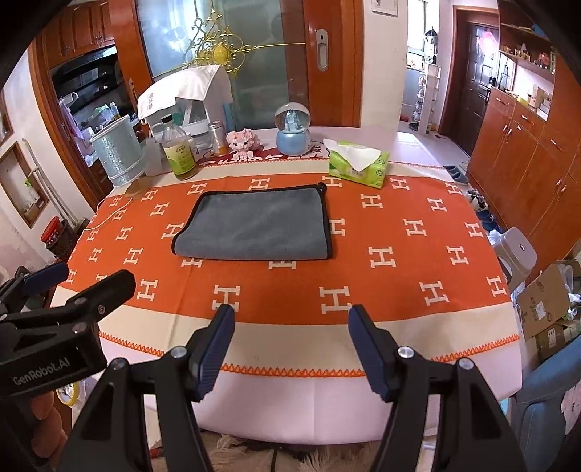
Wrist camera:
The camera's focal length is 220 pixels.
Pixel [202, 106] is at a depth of 21.9 inches.
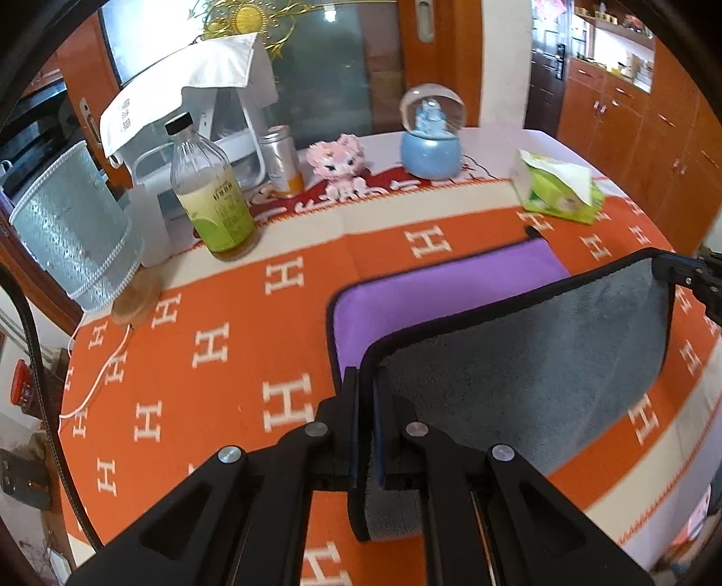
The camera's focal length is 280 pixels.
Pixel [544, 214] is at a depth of 13.1 inches.
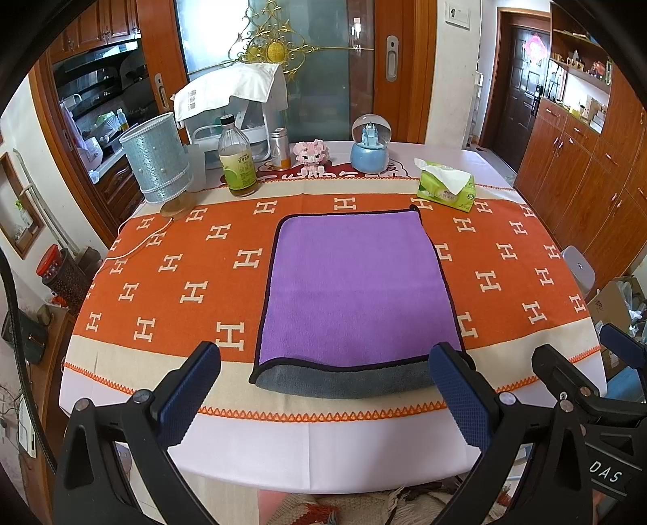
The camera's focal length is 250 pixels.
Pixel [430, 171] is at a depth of 18.3 inches.
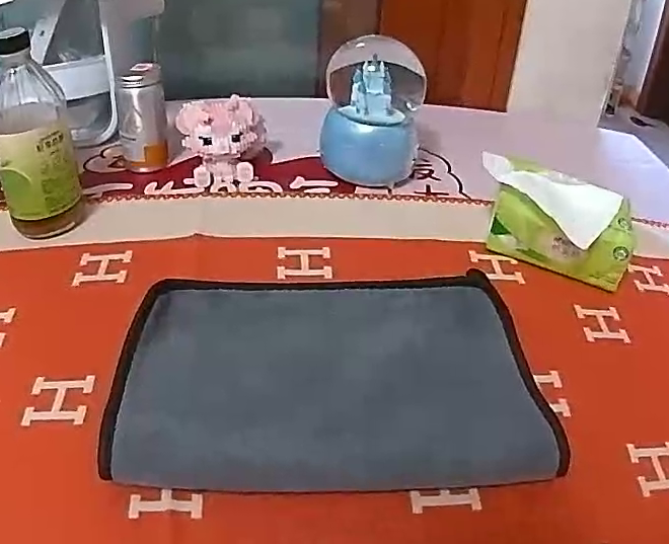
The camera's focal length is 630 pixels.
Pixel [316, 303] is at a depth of 19.0 inches.
